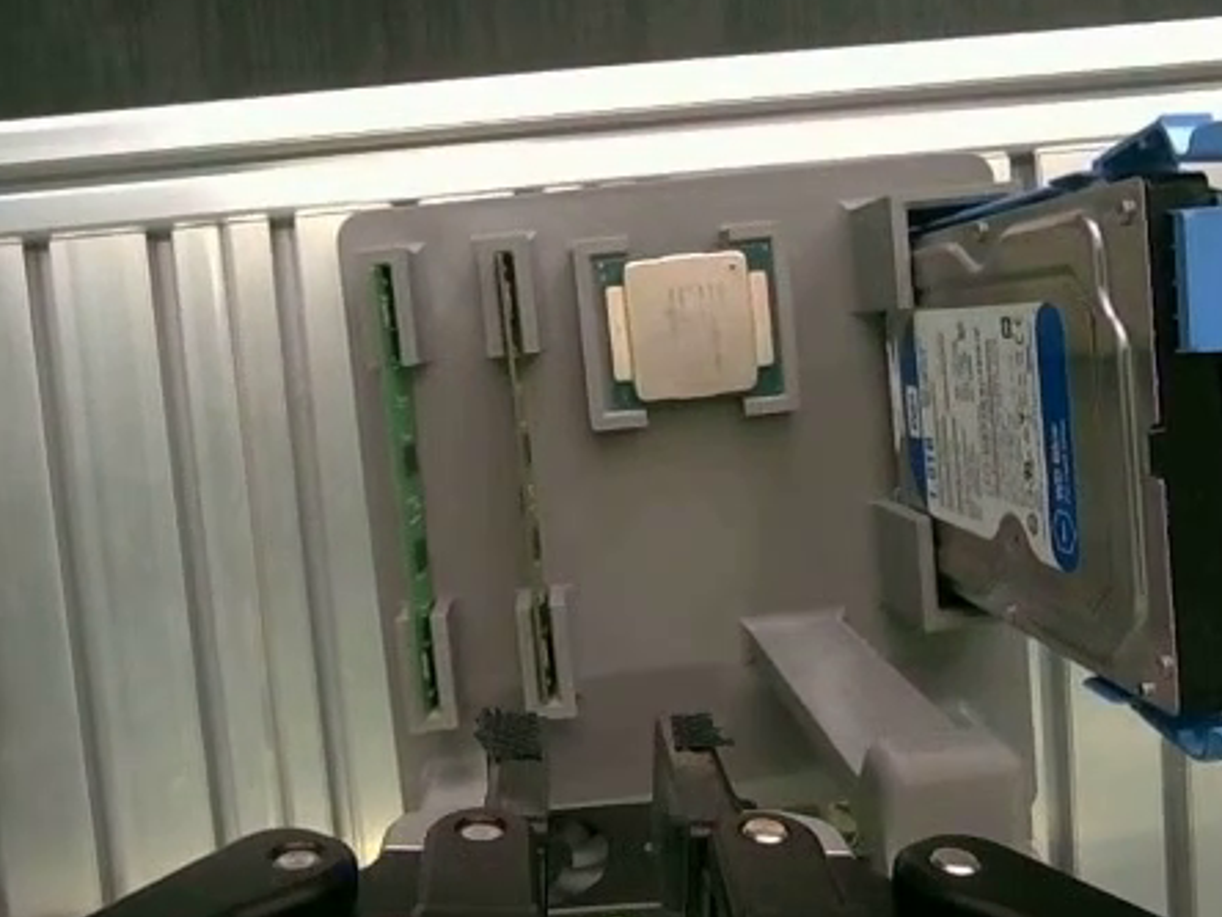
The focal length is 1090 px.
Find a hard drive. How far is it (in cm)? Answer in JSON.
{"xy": [1083, 425], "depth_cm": 22.1}
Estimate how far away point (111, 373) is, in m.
0.35
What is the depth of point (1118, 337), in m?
0.21
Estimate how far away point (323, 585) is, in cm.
35.2
